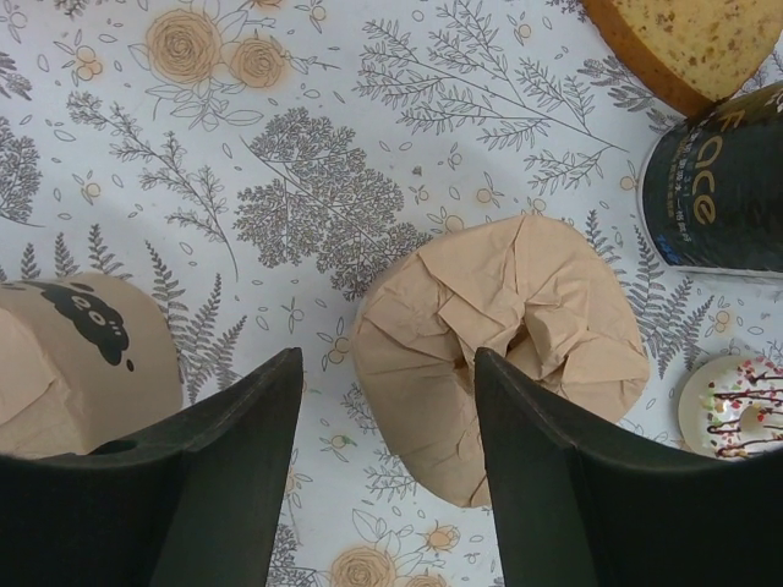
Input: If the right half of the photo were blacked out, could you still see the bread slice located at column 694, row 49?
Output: No.
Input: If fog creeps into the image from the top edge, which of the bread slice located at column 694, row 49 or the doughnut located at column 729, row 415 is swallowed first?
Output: The bread slice.
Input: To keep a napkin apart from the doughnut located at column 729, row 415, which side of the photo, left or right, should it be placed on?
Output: Left.
